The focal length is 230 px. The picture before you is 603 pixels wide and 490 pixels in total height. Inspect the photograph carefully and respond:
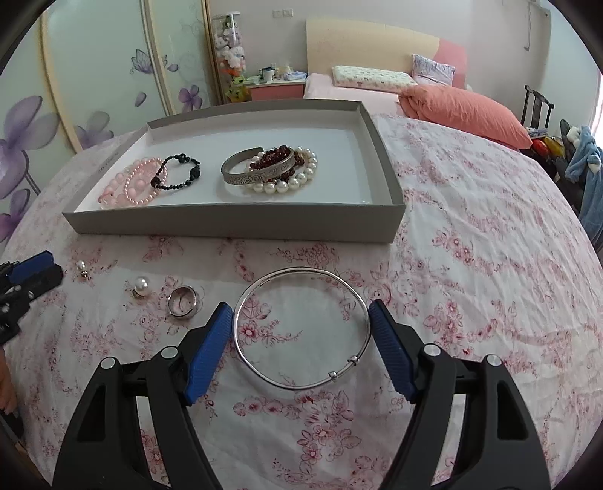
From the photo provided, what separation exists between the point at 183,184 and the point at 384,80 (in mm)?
1726

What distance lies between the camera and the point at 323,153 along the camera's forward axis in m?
0.223

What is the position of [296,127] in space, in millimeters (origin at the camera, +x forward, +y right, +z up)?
(265, -6, 147)

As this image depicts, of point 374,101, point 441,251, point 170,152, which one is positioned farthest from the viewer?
point 374,101

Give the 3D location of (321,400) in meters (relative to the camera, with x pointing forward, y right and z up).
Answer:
(0.094, 0.010, -0.075)

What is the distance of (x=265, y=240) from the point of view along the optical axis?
0.156 meters

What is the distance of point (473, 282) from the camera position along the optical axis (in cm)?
12.7

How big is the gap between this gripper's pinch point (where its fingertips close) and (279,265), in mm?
31

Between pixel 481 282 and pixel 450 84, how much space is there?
2.233 meters

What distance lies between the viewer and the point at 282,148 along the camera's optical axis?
19.9 centimetres

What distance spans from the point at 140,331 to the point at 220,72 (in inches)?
89.04

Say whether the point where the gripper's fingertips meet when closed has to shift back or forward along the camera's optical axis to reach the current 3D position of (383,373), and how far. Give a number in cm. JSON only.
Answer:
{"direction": "back", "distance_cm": 3.0}

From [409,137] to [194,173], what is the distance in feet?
0.844

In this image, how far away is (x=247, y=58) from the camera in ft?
5.169

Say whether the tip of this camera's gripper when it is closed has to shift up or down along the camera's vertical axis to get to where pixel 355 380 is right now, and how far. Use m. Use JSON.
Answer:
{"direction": "down", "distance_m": 0.031}

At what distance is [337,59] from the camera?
4.936 ft

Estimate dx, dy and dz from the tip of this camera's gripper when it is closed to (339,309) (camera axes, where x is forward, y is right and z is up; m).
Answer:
(-0.005, 0.020, 0.001)

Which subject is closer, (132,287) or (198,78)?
(132,287)

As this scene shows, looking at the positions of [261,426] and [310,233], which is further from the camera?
[310,233]

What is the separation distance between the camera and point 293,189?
7.15 inches

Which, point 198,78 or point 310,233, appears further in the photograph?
point 198,78

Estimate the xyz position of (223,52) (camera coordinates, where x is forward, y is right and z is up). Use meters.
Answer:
(1.374, -0.653, 1.621)

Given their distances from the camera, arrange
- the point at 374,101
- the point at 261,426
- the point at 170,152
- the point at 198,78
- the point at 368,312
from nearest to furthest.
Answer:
the point at 261,426
the point at 368,312
the point at 170,152
the point at 374,101
the point at 198,78

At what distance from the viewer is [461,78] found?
1330 mm

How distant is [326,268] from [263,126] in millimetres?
221

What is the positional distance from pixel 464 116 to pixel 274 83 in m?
1.412

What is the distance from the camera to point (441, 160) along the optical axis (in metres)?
0.222
